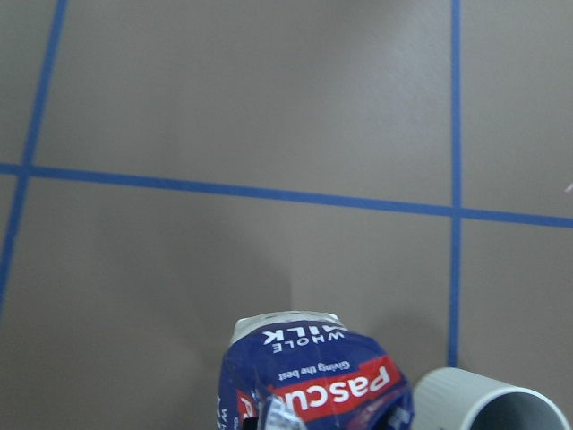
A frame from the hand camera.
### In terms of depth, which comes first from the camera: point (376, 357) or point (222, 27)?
Point (376, 357)

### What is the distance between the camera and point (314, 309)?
37.7 cm

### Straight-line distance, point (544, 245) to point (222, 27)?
38.3 cm

